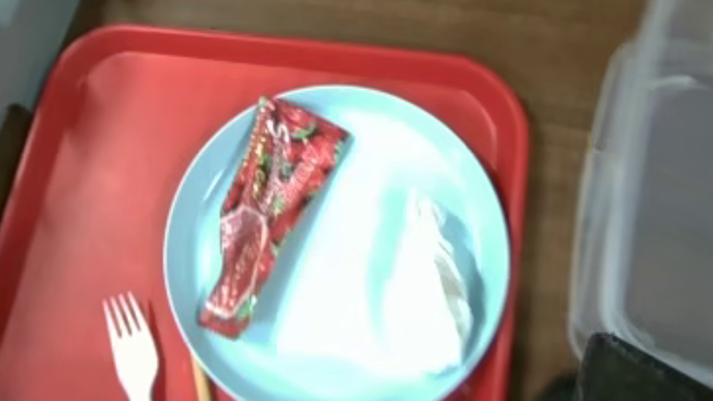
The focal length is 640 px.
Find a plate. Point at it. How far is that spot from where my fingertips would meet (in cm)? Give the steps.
Where the fingertips would meet: pixel (269, 362), depth ≈ 9.5 cm
Plate: pixel (291, 372), depth ≈ 34.0 cm
Ahead = object depth - fingertip depth = 34.0 - 9.5 = 24.5 cm
Right of the fingertips ≈ 1.1 cm
Down from the fingertips ≈ 9.6 cm
Distance = sqrt(ahead^2 + right^2 + down^2) = sqrt(24.5^2 + 1.1^2 + 9.6^2) = 26.3 cm
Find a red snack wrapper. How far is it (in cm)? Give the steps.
Position in the image: (297, 140)
Edges: (224, 334), (305, 111)
Size in the image = sqrt((305 - 224)^2 + (334 - 111)^2) = 237 px
Actual size ≈ 13.3 cm
Depth = focal length * actual size / size in the image = 640 * 13.3 / 237 = 35.9 cm
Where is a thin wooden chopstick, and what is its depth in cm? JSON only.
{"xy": [201, 376], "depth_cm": 35.1}
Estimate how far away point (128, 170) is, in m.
0.402
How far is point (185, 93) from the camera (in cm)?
41.1
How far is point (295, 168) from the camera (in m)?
0.369
